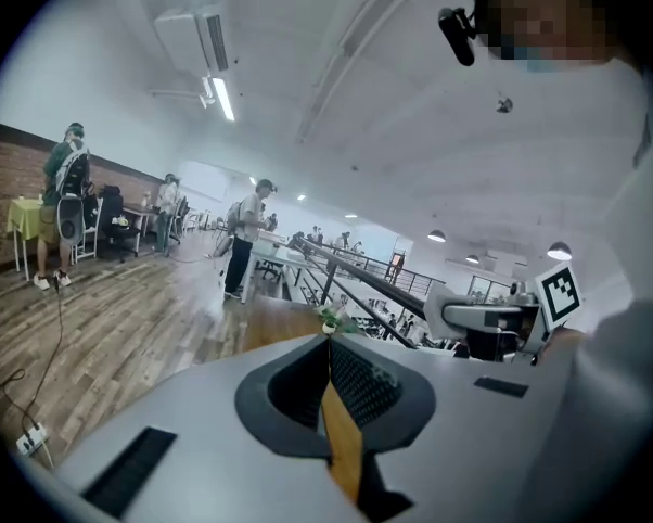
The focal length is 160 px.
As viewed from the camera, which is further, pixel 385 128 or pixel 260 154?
pixel 260 154

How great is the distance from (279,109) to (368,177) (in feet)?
9.031

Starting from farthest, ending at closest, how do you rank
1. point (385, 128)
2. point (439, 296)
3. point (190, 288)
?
point (385, 128) → point (190, 288) → point (439, 296)

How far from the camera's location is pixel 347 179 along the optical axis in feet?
13.342

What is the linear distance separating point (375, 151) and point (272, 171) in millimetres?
2480

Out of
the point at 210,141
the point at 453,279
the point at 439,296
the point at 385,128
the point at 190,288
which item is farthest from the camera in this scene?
the point at 453,279

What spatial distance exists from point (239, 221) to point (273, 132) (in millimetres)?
2826

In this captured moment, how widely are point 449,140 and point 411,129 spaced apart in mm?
715

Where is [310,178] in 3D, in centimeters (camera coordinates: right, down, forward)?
(-40.5, -212.1, 388.8)

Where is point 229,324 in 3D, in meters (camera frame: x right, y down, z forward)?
(-1.027, 0.682, 1.545)

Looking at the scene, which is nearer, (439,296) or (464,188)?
(439,296)

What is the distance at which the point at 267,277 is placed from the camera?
334.8 centimetres

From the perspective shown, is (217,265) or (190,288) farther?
(217,265)

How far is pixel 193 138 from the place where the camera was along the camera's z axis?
2665 mm

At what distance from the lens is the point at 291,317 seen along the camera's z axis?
0.804 meters

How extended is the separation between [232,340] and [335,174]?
4145 mm

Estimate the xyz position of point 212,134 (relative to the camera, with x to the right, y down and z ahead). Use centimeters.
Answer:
(-271.5, -297.9, 276.7)

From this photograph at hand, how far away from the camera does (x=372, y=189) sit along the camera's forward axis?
4284 millimetres

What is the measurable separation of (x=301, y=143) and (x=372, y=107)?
6.608ft

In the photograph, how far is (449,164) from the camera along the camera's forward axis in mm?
2612

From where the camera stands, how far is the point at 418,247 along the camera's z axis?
5.528 meters

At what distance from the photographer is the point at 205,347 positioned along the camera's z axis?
112.9cm

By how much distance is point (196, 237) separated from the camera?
14.153ft
